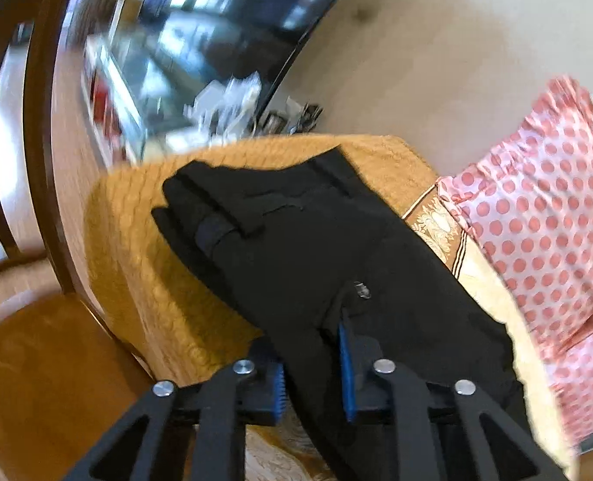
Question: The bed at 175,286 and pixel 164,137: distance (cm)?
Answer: 63.0

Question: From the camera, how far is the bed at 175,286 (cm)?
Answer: 12.4

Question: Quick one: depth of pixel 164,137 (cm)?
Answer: 60.2

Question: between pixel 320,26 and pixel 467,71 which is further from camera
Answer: pixel 320,26

